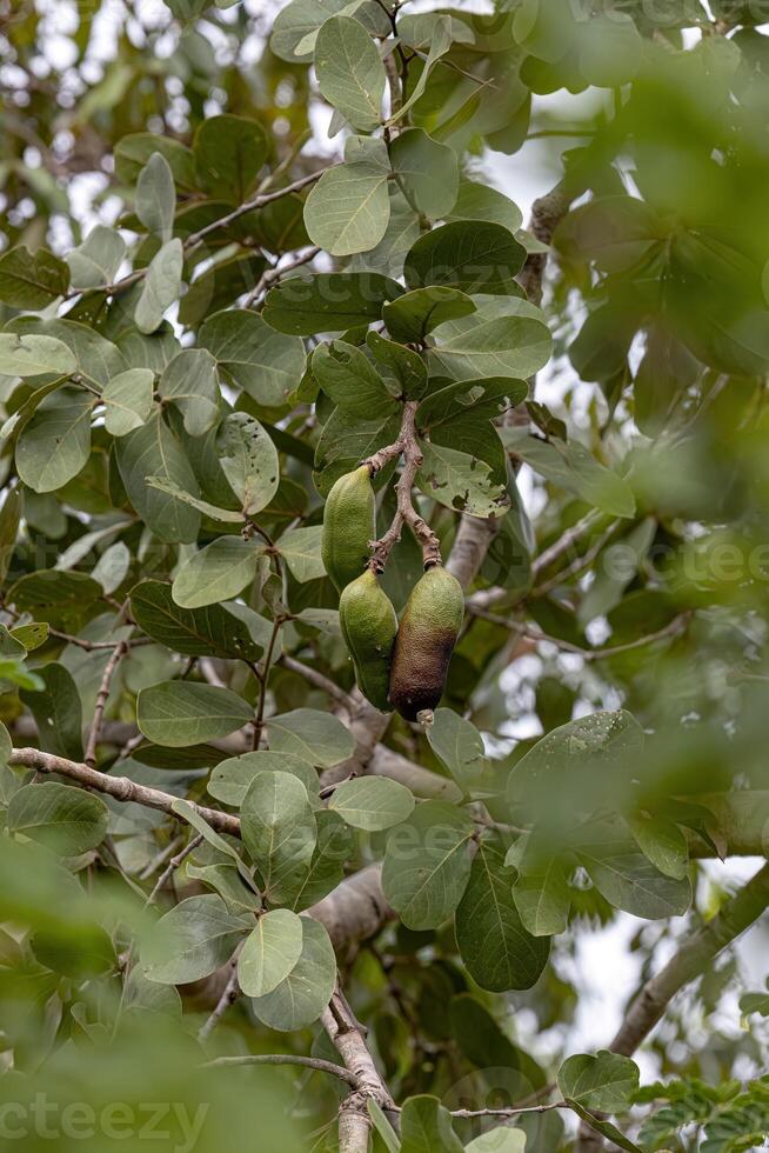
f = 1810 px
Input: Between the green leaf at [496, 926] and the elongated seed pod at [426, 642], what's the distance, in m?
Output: 0.241 metres.
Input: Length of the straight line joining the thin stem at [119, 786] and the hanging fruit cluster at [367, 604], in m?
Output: 0.204 metres.
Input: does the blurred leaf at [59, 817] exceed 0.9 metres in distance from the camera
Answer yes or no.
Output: Yes.
